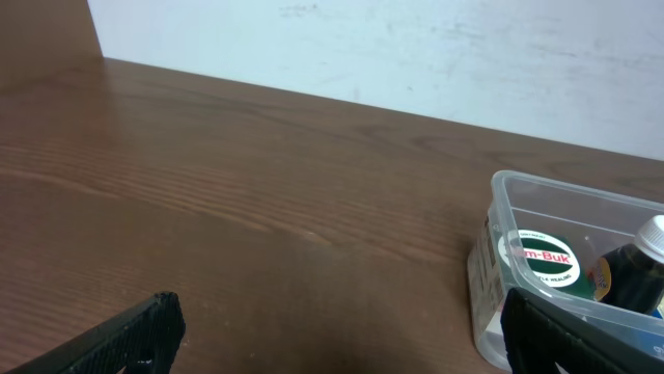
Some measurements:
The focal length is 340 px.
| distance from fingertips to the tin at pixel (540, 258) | 0.22 m |
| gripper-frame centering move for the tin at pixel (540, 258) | right 0.16 m, then down 0.09 m |
